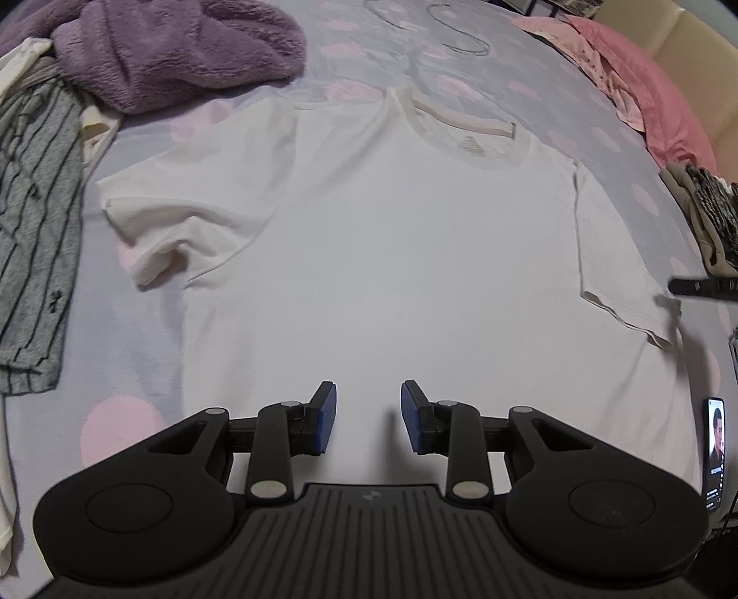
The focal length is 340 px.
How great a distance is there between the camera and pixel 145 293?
0.20 metres

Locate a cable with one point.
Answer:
(456, 27)

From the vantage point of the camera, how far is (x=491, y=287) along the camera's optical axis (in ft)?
0.85

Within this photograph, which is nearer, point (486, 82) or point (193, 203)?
point (193, 203)

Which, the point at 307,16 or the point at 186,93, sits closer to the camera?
the point at 186,93

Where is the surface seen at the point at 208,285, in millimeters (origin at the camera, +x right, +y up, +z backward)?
(-110, 15, -214)

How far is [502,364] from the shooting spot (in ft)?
0.76

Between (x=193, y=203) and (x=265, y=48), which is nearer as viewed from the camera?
(x=193, y=203)

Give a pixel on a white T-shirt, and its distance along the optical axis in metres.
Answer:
[392,257], 0.250 metres

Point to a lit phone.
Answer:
[714, 466]

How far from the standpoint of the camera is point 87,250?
20.4 cm

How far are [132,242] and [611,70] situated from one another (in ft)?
3.99

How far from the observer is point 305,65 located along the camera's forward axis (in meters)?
0.37

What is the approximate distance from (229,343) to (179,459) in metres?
0.14

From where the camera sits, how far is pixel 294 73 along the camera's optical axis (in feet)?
1.12

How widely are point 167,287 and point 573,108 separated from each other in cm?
75.6

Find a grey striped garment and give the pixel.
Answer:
(32, 221)

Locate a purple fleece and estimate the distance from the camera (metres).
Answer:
(175, 50), 0.221 metres

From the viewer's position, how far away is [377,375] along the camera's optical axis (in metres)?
0.21

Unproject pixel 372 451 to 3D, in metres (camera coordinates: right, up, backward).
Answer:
(0.001, -0.085, -0.190)

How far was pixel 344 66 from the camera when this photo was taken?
38.2 centimetres

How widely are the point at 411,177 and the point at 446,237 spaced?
0.233 feet
